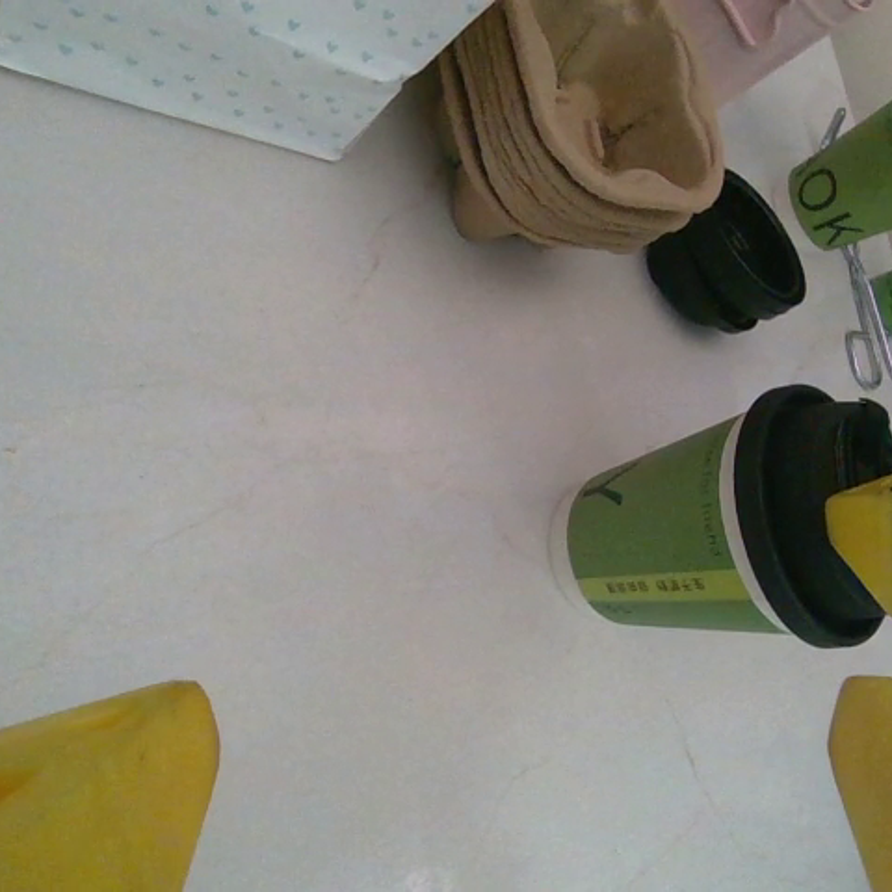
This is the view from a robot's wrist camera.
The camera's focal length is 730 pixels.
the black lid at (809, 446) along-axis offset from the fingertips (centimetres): 13
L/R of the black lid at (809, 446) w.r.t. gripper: right
